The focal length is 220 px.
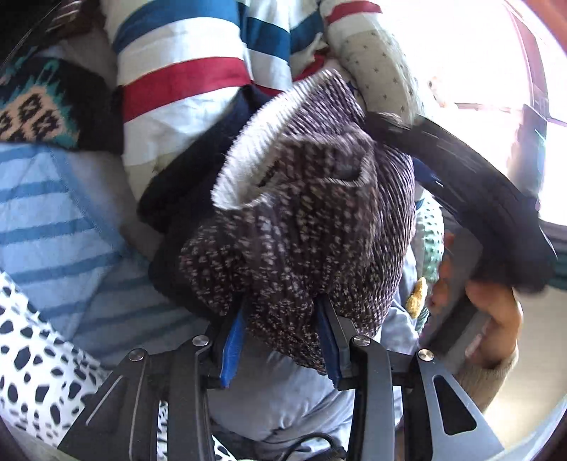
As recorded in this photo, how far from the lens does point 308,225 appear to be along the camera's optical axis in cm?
9.2

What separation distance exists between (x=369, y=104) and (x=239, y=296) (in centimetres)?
32.8

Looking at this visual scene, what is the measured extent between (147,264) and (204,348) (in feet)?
0.509

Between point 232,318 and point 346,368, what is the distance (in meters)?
0.050

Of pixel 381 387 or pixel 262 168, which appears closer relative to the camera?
pixel 381 387

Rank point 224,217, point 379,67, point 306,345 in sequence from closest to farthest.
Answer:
point 224,217, point 306,345, point 379,67

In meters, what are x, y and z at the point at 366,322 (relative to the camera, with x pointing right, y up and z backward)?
(0.051, -0.051, -0.119)

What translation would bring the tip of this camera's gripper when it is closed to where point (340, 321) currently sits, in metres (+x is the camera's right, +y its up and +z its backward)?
(0.026, -0.001, 0.043)

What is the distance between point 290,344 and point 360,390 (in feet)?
0.249

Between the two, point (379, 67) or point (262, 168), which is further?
point (379, 67)

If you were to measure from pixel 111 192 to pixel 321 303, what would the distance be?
19.3 cm

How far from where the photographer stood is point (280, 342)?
0.406ft

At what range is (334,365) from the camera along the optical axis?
0.068 meters

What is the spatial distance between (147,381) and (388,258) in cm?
12.2

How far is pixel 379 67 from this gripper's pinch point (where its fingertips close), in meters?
0.319

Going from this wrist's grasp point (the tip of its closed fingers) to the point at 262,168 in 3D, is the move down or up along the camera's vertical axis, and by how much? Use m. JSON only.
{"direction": "up", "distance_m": 0.066}

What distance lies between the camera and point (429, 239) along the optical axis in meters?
0.389

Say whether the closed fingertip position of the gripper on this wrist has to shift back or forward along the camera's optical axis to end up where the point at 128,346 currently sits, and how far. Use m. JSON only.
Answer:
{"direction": "forward", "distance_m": 0.031}

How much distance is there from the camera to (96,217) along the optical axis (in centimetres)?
13.8

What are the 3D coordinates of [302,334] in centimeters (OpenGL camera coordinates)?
(1.2, -5.4, -11.4)

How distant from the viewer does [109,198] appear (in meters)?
0.147

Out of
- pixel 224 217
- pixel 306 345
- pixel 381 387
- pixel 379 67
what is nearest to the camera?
pixel 381 387

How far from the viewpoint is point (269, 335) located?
0.121 m

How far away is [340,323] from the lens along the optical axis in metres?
0.086

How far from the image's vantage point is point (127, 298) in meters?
0.165

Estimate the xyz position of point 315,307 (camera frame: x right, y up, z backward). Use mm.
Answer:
(17, -34, -104)

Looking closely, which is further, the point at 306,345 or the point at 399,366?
the point at 306,345
